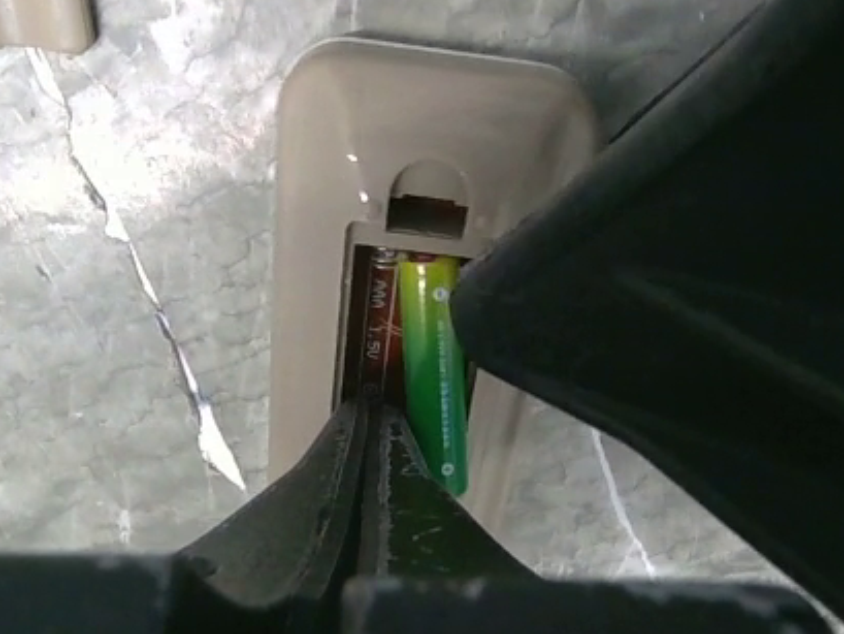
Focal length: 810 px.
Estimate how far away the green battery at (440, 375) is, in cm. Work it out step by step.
Real span ≈ 1.0 cm
Endpoints: (406, 378), (465, 374)
Span in pixels = sqrt((465 - 406)^2 + (378 - 374)^2) = 59 px
Distance = focal length * real span / span in pixels = 810 * 1.0 / 59 = 13.7 cm
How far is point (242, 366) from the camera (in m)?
0.167
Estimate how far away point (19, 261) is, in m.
0.156
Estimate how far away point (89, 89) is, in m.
0.138
